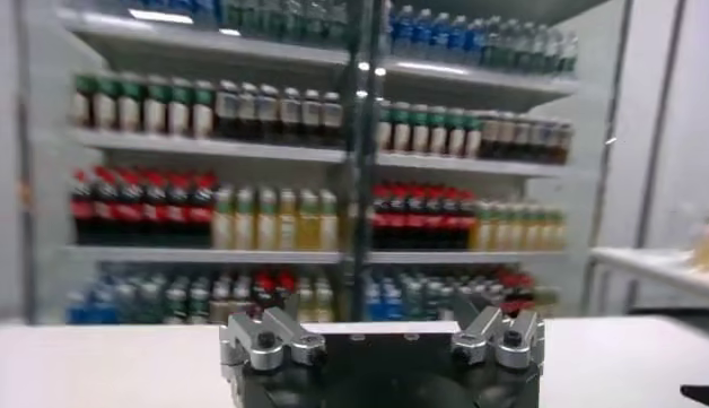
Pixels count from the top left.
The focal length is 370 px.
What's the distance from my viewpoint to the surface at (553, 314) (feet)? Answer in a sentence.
From the viewpoint of this photo, the surface at (553, 314) is 5.1 feet away.
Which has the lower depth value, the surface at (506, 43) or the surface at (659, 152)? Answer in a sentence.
Comparing how far the surface at (506, 43) and the surface at (659, 152) are from the camera, the nearer is the surface at (506, 43).
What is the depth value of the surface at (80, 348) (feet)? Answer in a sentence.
From the viewpoint of this photo, the surface at (80, 348) is 1.6 feet away.
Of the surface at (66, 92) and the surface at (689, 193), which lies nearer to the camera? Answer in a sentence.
In the comparison between the surface at (66, 92) and the surface at (689, 193), the closer to the camera is the surface at (66, 92).
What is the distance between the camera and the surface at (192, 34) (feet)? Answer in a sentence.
The range from the camera to the surface at (192, 34) is 3.9 feet.
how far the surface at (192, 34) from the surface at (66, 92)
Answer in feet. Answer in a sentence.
The distance of the surface at (192, 34) from the surface at (66, 92) is about 1.4 feet.
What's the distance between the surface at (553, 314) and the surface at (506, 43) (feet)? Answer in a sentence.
The surface at (553, 314) and the surface at (506, 43) sit about 3.7 feet from each other.
